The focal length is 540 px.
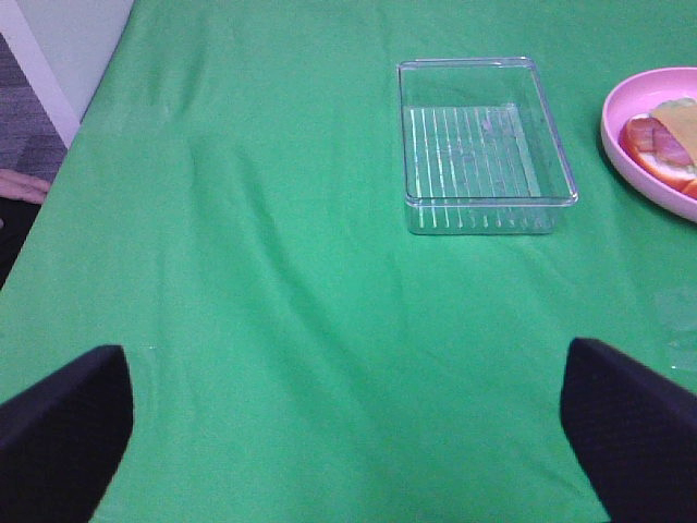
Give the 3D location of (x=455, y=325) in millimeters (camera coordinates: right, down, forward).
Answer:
(82, 65, 402)

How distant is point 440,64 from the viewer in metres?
0.538

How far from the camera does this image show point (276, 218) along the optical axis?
1.548 feet

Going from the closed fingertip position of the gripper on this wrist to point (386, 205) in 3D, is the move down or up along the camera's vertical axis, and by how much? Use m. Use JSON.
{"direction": "up", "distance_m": 0.061}

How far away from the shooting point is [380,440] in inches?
13.78

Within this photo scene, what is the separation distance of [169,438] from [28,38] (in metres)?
0.358

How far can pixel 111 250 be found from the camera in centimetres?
45.4

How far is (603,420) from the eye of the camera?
10.5 centimetres

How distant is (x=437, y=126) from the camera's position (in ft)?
1.788

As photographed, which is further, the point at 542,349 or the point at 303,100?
the point at 303,100

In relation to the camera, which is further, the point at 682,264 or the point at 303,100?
the point at 303,100

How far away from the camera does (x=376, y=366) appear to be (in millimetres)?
382

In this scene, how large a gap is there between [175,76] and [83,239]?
0.773 ft

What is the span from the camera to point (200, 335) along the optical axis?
0.401 meters

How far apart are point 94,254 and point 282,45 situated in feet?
1.111

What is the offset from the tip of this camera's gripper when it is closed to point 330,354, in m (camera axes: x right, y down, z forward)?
(-0.011, 0.053, 0.268)

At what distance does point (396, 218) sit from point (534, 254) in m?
0.117

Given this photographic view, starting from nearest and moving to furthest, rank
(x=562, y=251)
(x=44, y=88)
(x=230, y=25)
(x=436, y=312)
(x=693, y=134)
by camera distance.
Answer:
(x=436, y=312), (x=562, y=251), (x=693, y=134), (x=44, y=88), (x=230, y=25)

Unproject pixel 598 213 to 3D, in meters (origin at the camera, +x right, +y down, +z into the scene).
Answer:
(0.218, -0.021, 0.468)

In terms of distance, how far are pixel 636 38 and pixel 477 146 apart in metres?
0.278

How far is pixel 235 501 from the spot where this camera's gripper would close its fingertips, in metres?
0.255

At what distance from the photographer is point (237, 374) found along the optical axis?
38.0cm

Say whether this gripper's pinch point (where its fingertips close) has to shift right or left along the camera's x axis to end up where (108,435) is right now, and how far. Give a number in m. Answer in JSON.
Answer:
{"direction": "left", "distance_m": 0.048}

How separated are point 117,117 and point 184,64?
107 millimetres

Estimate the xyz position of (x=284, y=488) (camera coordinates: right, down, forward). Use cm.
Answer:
(-3.8, 15.5, 33.4)

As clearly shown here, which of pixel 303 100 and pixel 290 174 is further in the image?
pixel 303 100

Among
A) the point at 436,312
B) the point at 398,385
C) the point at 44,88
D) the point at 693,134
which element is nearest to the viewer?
the point at 398,385
